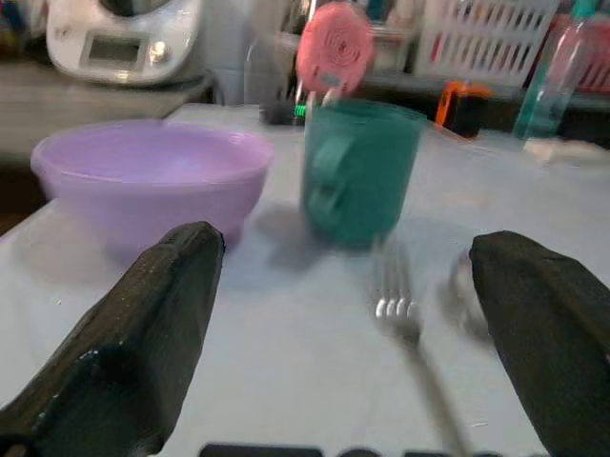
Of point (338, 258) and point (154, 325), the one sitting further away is point (338, 258).
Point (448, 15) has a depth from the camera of 26.1 in.
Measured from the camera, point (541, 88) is 26.5 in away.
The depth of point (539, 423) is 2.8 in.
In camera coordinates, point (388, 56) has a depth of 28.4 in.
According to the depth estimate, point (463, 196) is 15.8 in from the camera.
